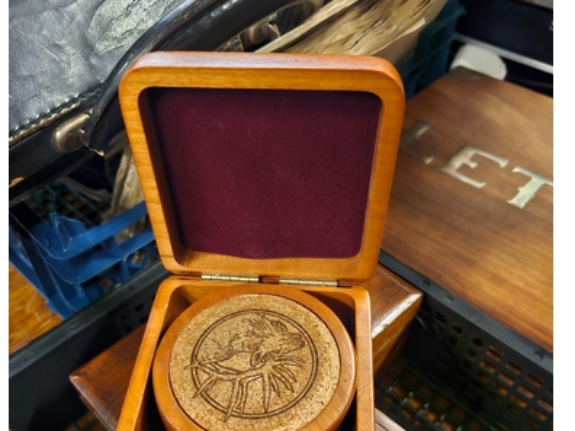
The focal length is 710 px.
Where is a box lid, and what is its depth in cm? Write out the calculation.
Pixel: (264, 160)
Edges: (128, 134), (389, 186)
Apparent size = √((389 − 128)² + (186 − 134)²) = 266 px
Actual size ≈ 12.9 cm
Depth = focal length × actual size / apparent size = 710 × 12.9 / 266 = 34.4 cm
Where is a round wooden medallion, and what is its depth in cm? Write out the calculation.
Pixel: (254, 378)
Edges: (156, 393), (353, 363)
Apparent size = √((353 − 156)² + (393 − 363)²) = 199 px
Actual size ≈ 9.7 cm
Depth = focal length × actual size / apparent size = 710 × 9.7 / 199 = 34.6 cm
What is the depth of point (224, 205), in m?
0.373
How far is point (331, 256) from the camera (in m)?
0.390
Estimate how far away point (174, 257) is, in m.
0.387
